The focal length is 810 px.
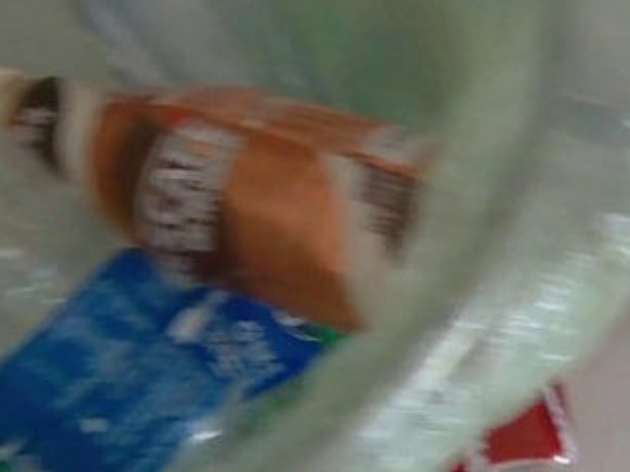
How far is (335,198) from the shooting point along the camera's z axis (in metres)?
0.205

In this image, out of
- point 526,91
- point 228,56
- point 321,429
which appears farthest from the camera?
point 228,56

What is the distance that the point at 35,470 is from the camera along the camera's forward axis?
20.9cm

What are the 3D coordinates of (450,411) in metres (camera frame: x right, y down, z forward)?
(0.021, 0.027, 0.123)

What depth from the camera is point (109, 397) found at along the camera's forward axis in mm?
204

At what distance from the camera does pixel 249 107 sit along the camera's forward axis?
0.225 meters

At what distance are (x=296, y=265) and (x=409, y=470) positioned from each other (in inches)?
3.79

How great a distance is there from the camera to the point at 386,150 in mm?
204

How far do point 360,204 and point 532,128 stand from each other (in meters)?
0.065

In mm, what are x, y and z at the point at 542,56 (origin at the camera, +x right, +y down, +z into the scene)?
(45, -35, 155)

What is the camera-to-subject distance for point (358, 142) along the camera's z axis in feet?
0.681

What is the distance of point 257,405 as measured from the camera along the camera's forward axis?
23.9cm

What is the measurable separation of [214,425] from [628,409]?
261 millimetres

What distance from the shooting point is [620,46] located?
0.148 metres

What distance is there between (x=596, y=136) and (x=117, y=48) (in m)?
0.189

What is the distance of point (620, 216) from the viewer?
136 mm

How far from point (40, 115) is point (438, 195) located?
5.72 inches

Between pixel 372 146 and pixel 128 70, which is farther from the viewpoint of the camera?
pixel 128 70

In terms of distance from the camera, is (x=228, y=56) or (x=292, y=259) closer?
(x=292, y=259)

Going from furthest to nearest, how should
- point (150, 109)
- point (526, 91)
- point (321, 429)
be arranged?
1. point (150, 109)
2. point (526, 91)
3. point (321, 429)

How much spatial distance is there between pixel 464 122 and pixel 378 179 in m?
0.044

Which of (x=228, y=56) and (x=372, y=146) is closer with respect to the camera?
(x=372, y=146)

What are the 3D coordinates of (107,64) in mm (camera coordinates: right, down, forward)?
(-71, -60, 297)
